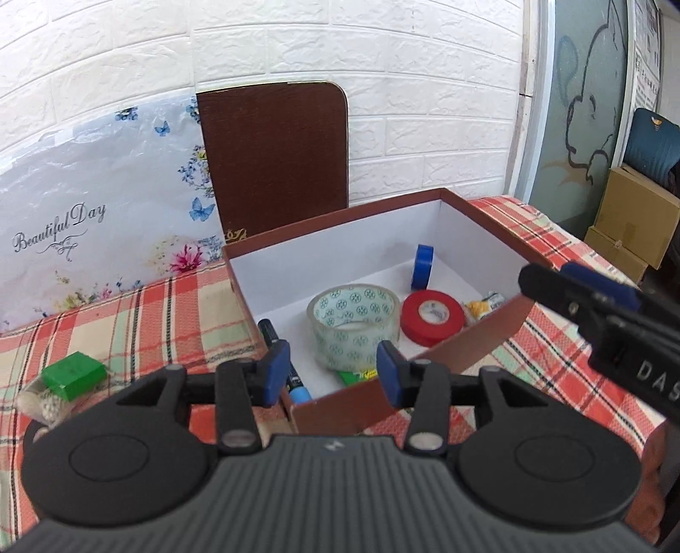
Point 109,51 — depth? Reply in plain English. Its depth is about 9.7 inches.
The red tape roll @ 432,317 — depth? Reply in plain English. Its depth is about 13.5 inches.
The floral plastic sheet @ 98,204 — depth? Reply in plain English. Its depth is about 13.0 inches.
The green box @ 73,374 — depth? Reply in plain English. Its depth is about 8.9 inches.
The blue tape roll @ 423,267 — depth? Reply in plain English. Its depth is about 14.0 inches.
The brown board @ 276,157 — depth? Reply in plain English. Its depth is about 16.6 inches.
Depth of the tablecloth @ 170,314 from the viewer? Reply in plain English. I'd say 14.1 inches.
